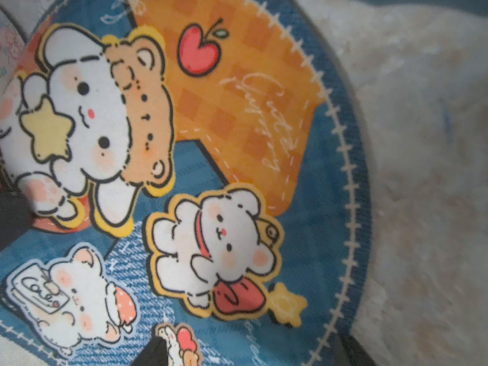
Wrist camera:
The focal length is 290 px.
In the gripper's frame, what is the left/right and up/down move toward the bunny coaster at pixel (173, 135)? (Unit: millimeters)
30 left; 52 up

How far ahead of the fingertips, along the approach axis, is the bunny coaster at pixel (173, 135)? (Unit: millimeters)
44

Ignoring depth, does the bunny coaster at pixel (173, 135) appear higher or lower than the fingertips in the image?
higher

